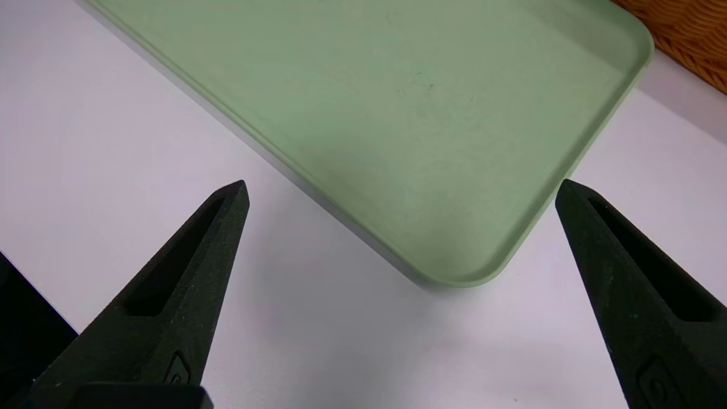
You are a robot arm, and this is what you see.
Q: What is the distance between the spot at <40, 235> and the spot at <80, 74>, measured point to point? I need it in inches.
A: 4.6 inches
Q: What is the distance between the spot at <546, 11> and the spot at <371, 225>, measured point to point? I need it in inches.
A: 9.0 inches
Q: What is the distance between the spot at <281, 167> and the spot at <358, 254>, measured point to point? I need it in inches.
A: 2.9 inches
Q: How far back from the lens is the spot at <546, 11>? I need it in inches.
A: 12.6 inches
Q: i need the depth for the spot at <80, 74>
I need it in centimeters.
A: 27.7 centimeters
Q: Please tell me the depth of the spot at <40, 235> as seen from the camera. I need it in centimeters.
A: 23.4 centimeters
